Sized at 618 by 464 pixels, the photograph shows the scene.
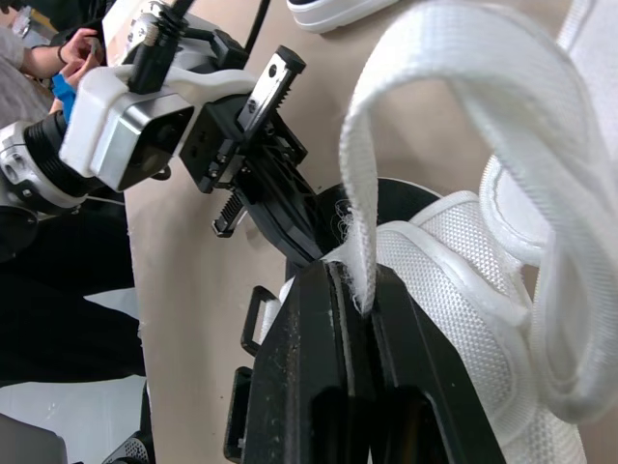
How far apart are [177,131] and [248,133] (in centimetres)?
3.4

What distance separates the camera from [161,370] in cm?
28.2

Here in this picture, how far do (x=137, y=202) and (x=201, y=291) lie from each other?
0.17m

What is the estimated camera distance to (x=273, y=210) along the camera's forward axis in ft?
0.62

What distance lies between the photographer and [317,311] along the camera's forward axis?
0.07 meters

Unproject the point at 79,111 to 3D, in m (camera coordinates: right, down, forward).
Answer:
(-0.094, -0.050, 0.152)

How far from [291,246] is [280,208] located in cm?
1.9

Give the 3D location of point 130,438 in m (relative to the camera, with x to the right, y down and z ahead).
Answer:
(-0.190, 0.216, 0.397)

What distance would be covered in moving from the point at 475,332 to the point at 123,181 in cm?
15.6

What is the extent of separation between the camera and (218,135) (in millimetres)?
187

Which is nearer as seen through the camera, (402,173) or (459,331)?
(459,331)

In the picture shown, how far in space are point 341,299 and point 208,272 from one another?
23.5cm

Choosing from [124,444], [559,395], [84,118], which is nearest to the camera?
[559,395]

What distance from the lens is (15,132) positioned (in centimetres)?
24.0

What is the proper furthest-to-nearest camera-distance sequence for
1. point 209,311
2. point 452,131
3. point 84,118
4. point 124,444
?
1. point 124,444
2. point 209,311
3. point 452,131
4. point 84,118

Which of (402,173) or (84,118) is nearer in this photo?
(84,118)

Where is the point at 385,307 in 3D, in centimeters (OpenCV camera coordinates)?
(1.4, 1.3, 6.8)

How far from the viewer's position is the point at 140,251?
361mm

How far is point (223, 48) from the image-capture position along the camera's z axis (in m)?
0.20

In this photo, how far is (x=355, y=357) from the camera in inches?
2.41

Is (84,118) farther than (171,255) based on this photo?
No

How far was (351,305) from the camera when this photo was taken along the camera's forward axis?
69mm
